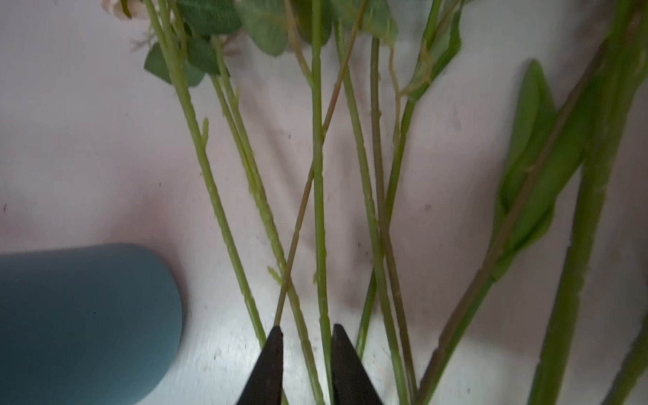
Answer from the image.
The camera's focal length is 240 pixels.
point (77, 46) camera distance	208 mm
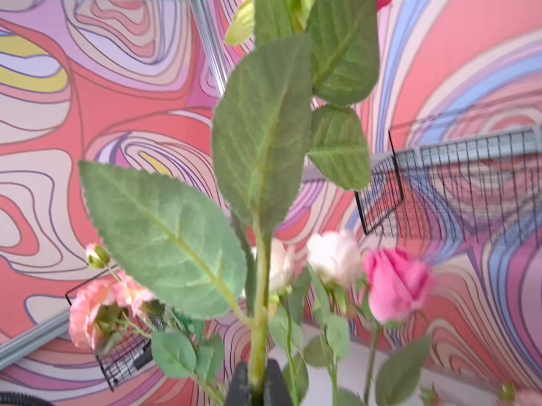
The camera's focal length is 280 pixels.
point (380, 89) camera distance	569 mm
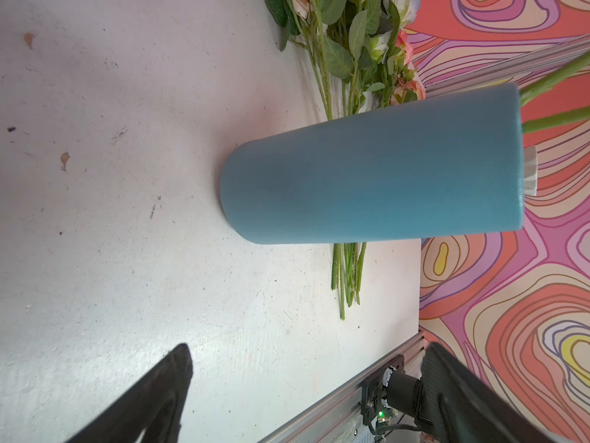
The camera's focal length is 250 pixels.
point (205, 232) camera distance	224 mm
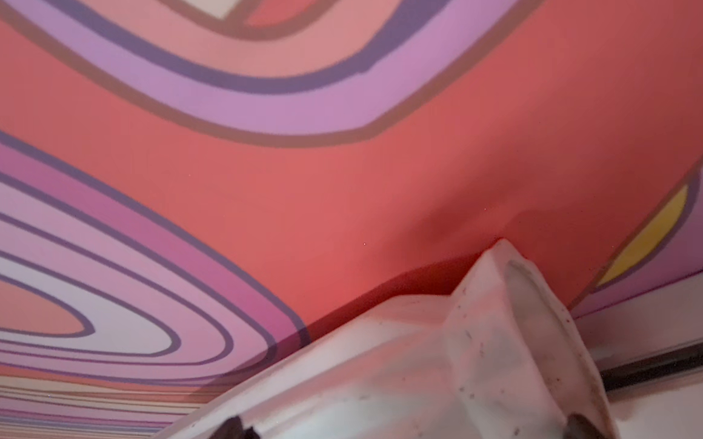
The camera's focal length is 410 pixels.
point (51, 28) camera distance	89 mm
